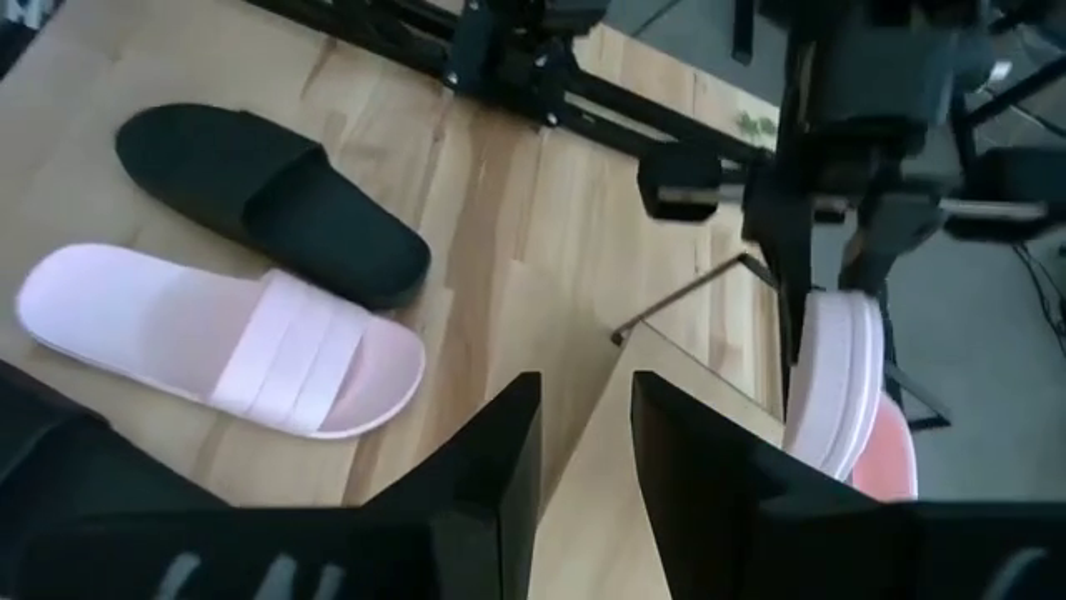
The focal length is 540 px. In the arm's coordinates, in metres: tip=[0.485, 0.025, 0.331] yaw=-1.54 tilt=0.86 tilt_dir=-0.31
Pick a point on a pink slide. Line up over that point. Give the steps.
Pink slide: pixel (257, 347)
Where the gripper would land: (387, 506)
Gap right in the picture ~ -0.099 m
Gap up in the picture ~ 0.087 m
Picture right, in the arm's axes = (cos(yaw), sin(yaw)) = (cos(-1.54), sin(-1.54)) = (0.031, -1.000)
Picture up, in the arm's axes = (-sin(yaw), cos(yaw)) = (1.000, 0.031)
Move = gap right * picture right + gap up * picture up = -0.099 * (0.031, -1.000) + 0.087 * (1.000, 0.031) = (0.084, 0.102) m
New position = tip + move = (0.485, 0.025) + (0.084, 0.102) = (0.569, 0.127) m
Length of the move = sqrt(0.084**2 + 0.102**2) = 0.132 m
Lined up before moving (within 0.02 m)? 0.132 >= 0.02, so no
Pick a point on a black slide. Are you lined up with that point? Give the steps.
Black slide: pixel (230, 169)
Where the gripper would land: (387, 506)
Gap right in the picture ~ -0.143 m
Gap up in the picture ~ 0.214 m
Picture right, in the arm's axes = (cos(yaw), sin(yaw)) = (cos(-1.54), sin(-1.54)) = (0.031, -1.000)
Picture up, in the arm's axes = (-sin(yaw), cos(yaw)) = (1.000, 0.031)
Move = gap right * picture right + gap up * picture up = -0.143 * (0.031, -1.000) + 0.214 * (1.000, 0.031) = (0.210, 0.150) m
New position = tip + move = (0.485, 0.025) + (0.210, 0.150) = (0.695, 0.175) m
Length of the move = sqrt(0.210**2 + 0.150**2) = 0.258 m
Lined up (within 0.02 m)? 0.258 >= 0.02, so no
